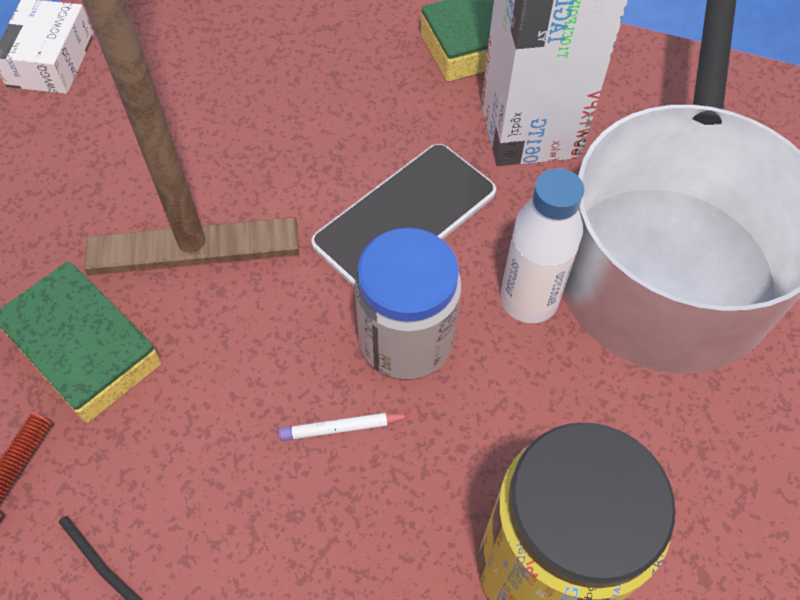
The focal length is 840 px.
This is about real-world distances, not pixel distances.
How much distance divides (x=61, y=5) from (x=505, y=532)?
0.602 m

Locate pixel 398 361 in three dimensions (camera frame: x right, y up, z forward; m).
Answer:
(-0.001, -0.041, 0.566)

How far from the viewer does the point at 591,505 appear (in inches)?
15.86

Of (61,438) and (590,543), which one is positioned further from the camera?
(61,438)

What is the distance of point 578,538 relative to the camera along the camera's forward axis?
39.5 cm

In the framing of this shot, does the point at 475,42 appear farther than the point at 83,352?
Yes

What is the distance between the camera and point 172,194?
573 mm

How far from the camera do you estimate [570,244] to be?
0.540 metres

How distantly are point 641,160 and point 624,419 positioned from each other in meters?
0.202

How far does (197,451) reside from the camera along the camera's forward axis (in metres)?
0.568

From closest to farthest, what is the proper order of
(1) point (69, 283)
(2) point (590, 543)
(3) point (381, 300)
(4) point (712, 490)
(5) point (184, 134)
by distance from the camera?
(2) point (590, 543) < (3) point (381, 300) < (4) point (712, 490) < (1) point (69, 283) < (5) point (184, 134)

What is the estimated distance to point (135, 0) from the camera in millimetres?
792

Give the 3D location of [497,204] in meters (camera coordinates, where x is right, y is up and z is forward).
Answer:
(0.078, 0.077, 0.675)

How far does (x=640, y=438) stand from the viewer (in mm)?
575

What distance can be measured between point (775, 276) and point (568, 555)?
344mm

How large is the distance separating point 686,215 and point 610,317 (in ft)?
0.474

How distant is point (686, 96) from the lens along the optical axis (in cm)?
73.6

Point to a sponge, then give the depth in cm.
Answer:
(78,340), 57.7 cm
